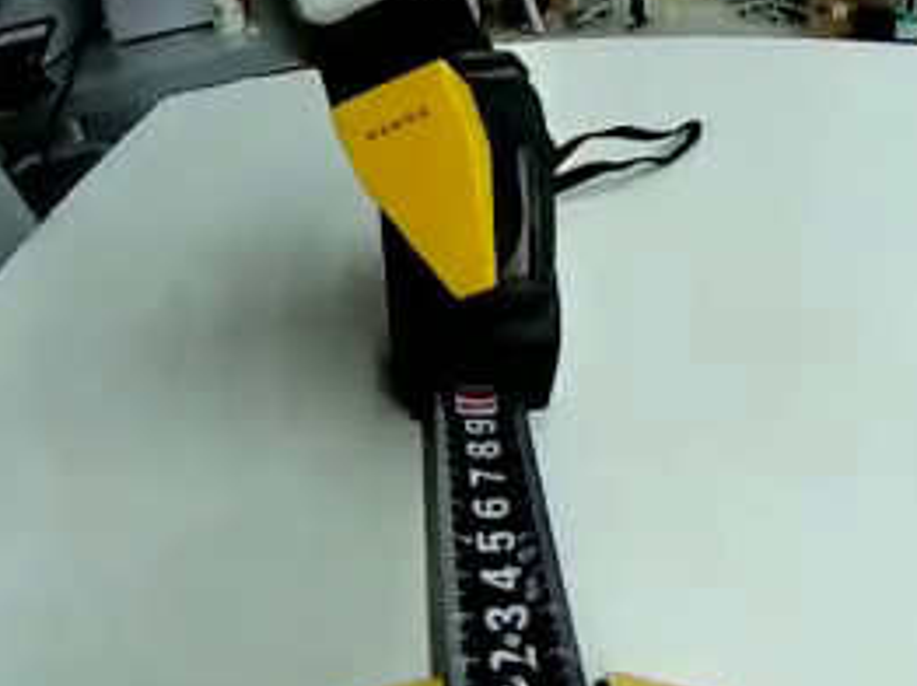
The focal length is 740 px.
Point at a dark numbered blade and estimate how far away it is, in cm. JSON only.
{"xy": [516, 684], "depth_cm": 11.6}
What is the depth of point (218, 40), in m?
1.035
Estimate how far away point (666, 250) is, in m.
0.277
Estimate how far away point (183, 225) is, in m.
0.318
